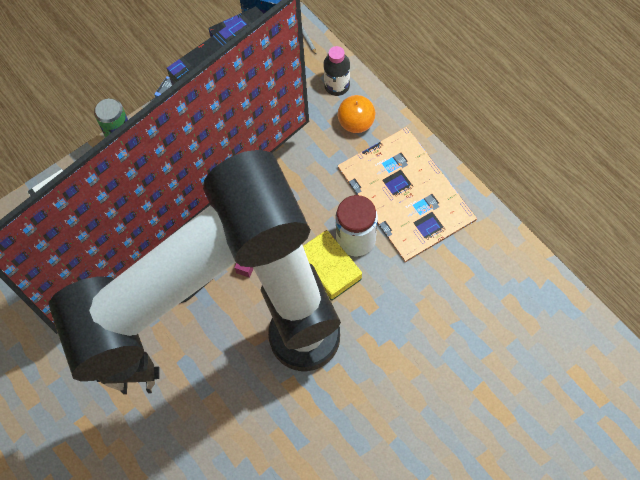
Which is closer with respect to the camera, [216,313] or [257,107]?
[257,107]

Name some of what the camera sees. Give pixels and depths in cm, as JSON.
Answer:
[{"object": "monitor", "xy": [158, 164], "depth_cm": 133.7}, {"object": "book", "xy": [407, 194], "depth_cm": 163.9}]

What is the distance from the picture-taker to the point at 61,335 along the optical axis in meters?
1.111

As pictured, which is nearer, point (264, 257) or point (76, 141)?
point (264, 257)

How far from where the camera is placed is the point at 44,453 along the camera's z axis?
4.829 ft

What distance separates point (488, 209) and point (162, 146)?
646 millimetres

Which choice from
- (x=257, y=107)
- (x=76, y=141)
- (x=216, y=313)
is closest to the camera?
(x=257, y=107)

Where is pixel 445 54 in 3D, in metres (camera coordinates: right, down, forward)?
(0.374, -0.553, 2.594)

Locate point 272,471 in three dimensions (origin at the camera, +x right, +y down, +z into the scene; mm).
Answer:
(-79, 386, 1449)

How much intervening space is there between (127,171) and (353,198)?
416mm

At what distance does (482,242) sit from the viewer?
5.267 ft

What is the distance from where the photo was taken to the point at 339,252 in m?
1.569

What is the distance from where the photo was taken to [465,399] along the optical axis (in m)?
1.488

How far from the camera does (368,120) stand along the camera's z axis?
166.1cm

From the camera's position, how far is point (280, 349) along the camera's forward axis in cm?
149.7

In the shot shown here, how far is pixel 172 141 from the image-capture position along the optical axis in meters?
1.321

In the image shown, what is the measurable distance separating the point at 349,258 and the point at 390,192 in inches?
6.54

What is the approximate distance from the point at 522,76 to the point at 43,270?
1.691 meters
